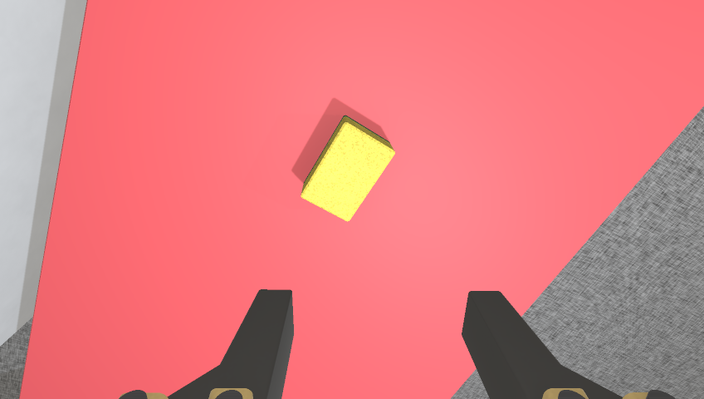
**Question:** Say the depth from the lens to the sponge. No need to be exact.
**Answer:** ~35 cm

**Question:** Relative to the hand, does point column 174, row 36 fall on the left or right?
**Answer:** left

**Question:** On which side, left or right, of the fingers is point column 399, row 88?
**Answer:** right

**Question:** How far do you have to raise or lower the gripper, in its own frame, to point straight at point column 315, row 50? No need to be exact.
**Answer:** up: 8 cm

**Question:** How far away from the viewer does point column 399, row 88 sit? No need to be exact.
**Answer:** ~36 cm

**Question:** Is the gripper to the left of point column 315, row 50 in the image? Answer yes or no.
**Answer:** no

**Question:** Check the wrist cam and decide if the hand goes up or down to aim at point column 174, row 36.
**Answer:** up

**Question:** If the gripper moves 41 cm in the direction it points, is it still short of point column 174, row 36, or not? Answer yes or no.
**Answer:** no

